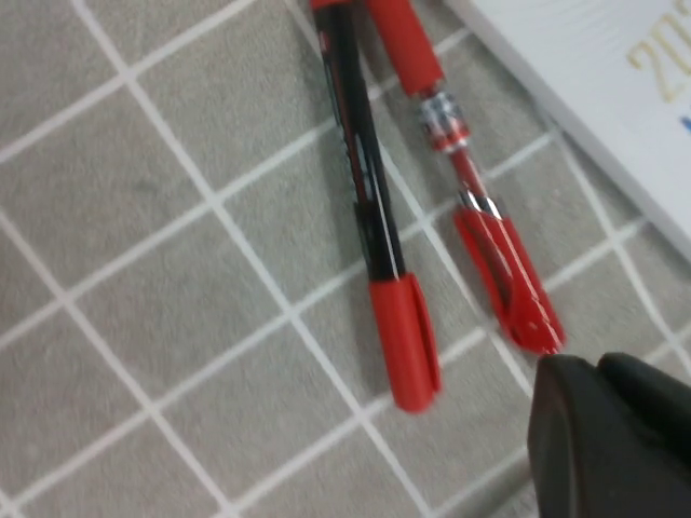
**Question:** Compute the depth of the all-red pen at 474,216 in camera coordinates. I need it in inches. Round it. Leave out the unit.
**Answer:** 7

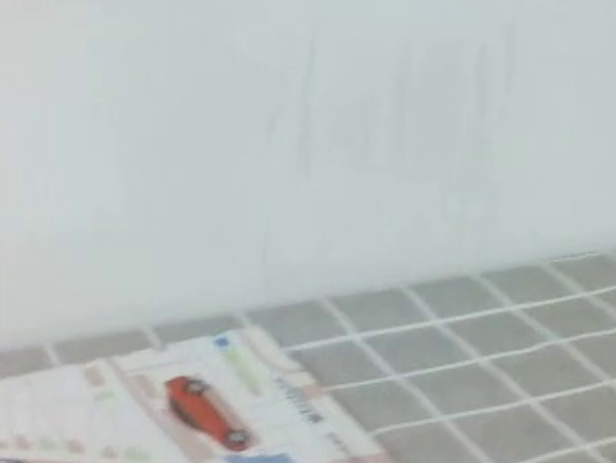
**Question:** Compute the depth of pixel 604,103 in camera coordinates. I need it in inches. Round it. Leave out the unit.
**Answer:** 27

